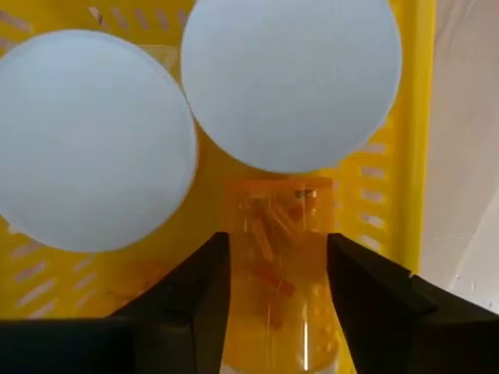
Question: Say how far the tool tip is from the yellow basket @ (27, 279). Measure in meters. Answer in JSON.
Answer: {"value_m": 0.076}

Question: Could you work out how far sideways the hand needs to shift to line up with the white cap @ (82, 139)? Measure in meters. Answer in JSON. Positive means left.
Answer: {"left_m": 0.042}

